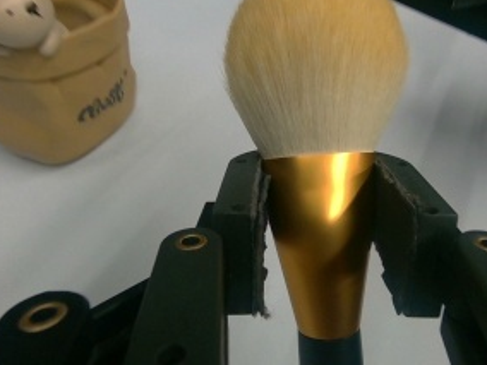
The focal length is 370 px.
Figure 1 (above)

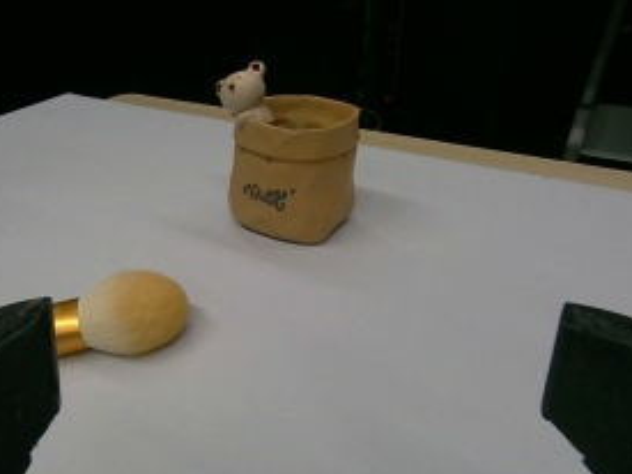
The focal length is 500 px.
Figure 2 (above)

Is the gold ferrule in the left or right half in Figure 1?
Right.
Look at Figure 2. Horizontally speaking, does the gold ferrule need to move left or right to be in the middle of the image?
Right.
